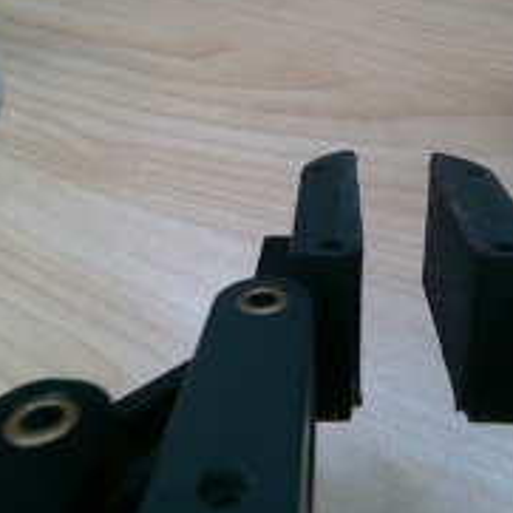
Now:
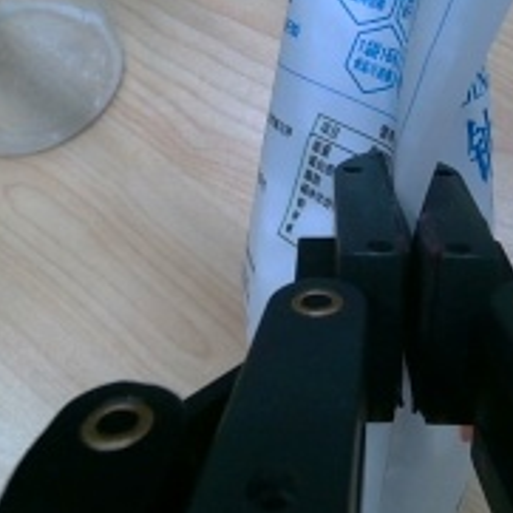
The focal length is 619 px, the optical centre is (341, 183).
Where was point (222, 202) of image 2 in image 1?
[130, 208]
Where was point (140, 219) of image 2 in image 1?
[18, 242]
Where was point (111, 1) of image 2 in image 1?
out of view
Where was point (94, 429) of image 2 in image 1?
on the gripper
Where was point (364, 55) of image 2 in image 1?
out of view
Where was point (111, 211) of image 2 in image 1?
out of view
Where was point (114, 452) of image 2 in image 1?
on the gripper
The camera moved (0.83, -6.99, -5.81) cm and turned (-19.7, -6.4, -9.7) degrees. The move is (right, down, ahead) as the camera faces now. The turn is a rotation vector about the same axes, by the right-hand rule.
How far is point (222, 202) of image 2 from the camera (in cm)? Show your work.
Match in image 1: (130, 208)
Lens distortion: small
With the camera's turn undone = (130, 208) rotated by (19.7, 6.4, 9.7) degrees = (213, -39)
Disparity in y = -39 - 202 = -241 px
Pixels from centre = -39 - 183 = -222 px
Depth = (focal length * move down - pixels from centre * move ahead) / disparity = (619 * (-6.99) - (-222) * (-5.81)) / (-241) = (-4326.81 - 1289.82) / (-241) = -5616.63 / (-241) = 23.3 cm
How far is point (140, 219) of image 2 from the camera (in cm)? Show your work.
Match in image 1: (18, 242)
Lens distortion: small
With the camera's turn undone = (18, 242) rotated by (19.7, 6.4, 9.7) degrees = (103, -21)
Disparity in y = -21 - 219 = -240 px
Pixels from centre = -21 - 183 = -204 px
Depth = (focal length * move down - pixels from centre * move ahead) / disparity = (619 * (-6.99) - (-204) * (-5.81)) / (-240) = (-4326.81 - 1185.24) / (-240) = -5512.05 / (-240) = 23.0 cm
